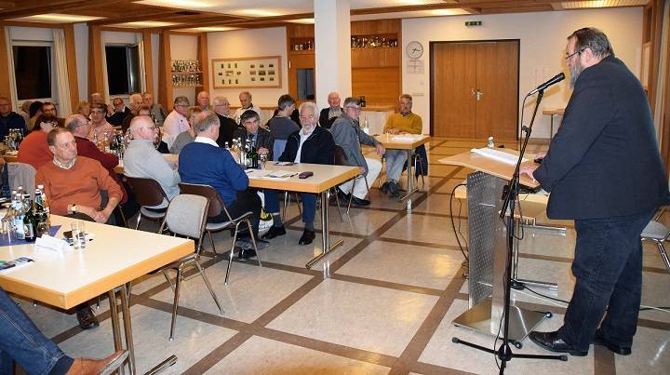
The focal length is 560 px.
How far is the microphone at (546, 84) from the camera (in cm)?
255.1
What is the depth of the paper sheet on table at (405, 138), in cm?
690.6
